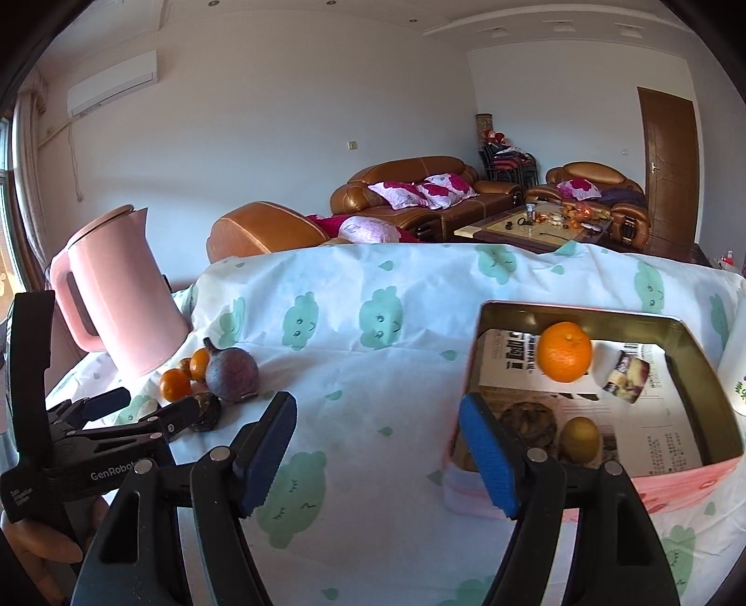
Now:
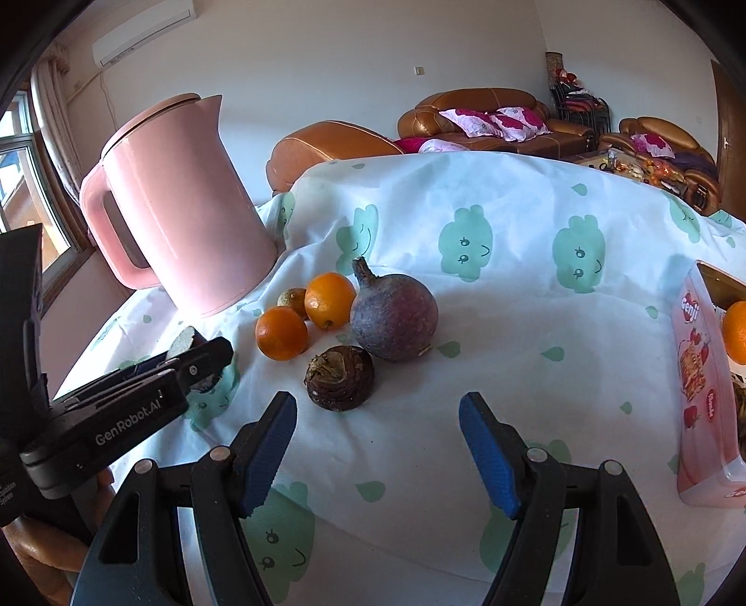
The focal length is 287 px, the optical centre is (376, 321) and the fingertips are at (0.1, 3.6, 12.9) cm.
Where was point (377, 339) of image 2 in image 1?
[217, 388]
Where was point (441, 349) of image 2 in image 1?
[263, 395]
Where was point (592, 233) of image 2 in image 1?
[390, 300]
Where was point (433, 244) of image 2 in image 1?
[279, 324]
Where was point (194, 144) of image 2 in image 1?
[129, 248]
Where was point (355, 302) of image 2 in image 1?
[208, 365]
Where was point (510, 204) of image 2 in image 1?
[333, 288]
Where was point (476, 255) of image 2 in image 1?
[306, 330]
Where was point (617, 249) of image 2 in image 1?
[416, 308]
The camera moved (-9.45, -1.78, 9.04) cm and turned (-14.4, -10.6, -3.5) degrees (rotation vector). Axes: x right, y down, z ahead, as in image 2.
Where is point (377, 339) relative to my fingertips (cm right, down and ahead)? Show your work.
In image 1: (217, 388)
Lens distortion: too large to triangulate
Depth ≈ 14.6 cm
Right of the camera = (x - centre x) · depth / focal length = (377 - 376) · 14.6 / 287 = 0.1 cm
Down from the camera = (y - centre y) · depth / focal length = (339 - 321) · 14.6 / 287 = 0.9 cm
From the fingertips = (right, down, depth) - fingertips = (0.1, 0.9, 14.6) - (0.1, 3.6, 12.9) = (0.0, -2.7, 1.7) cm
Between the fingers? no
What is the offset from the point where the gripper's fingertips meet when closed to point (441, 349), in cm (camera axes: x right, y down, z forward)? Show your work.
In image 1: (263, 395)
Lens distortion: too large to triangulate
Depth ≈ 16.5 cm
Right of the camera = (x - centre x) · depth / focal length = (441 - 376) · 16.5 / 287 = 3.7 cm
Down from the camera = (y - centre y) · depth / focal length = (349 - 321) · 16.5 / 287 = 1.6 cm
From the fingertips = (right, down, depth) - fingertips = (3.7, 1.6, 16.5) - (0.1, 3.6, 12.9) = (3.6, -2.0, 3.6) cm
Between the fingers? no
